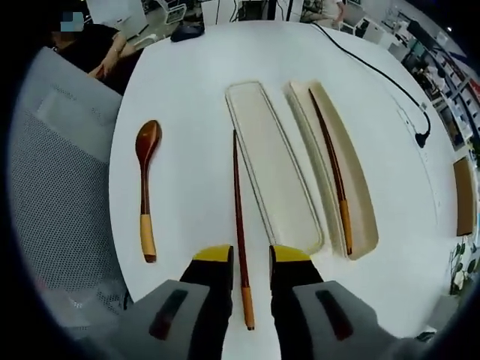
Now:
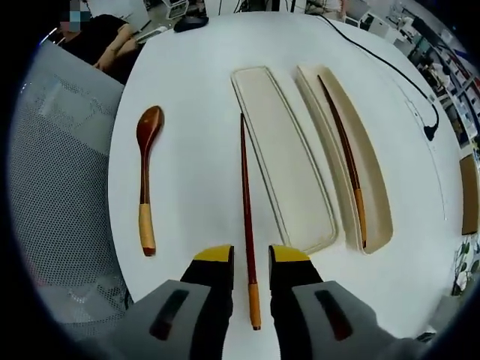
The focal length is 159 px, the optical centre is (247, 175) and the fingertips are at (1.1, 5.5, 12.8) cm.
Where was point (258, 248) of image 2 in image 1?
[249, 254]
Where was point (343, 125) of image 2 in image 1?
[331, 140]
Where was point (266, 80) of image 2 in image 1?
[259, 97]
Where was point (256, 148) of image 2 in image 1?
[247, 163]
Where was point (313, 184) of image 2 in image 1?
[301, 197]
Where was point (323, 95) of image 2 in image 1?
[313, 110]
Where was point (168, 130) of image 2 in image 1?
[165, 145]
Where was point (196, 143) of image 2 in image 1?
[191, 158]
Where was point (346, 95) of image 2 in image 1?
[336, 110]
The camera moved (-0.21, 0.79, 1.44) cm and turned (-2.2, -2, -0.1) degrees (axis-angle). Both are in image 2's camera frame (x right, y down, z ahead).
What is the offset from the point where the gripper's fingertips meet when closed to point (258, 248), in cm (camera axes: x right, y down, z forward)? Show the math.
Same point in image 1: (249, 254)
Lens distortion: small
With the camera's turn undone = (249, 254) rotated by (2.2, 2, 0.1) degrees = (254, 247)
Disparity in x = 254 - 258 = -4 px, too small to triangulate
Depth by eye ≈ 13.1 cm
Right of the camera ≈ 1.0 cm
Down from the camera ≈ 6.6 cm
Offset = (right, down, depth) - fingertips = (1.0, 6.6, 13.1) - (1.1, 5.5, 12.8) = (-0.1, 1.1, 0.3) cm
Would closing now pinch that exact spot? maybe
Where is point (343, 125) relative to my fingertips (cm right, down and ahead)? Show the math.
Same point in image 1: (331, 140)
Lens distortion: too large to triangulate
Depth by eye ≈ 15.4 cm
Right of the camera ≈ 11.1 cm
Down from the camera ≈ -5.8 cm
Offset = (right, down, depth) - fingertips = (11.1, -5.8, 15.4) - (1.1, 5.5, 12.8) = (10.0, -11.3, 2.6) cm
Would closing now pinch that exact spot? no
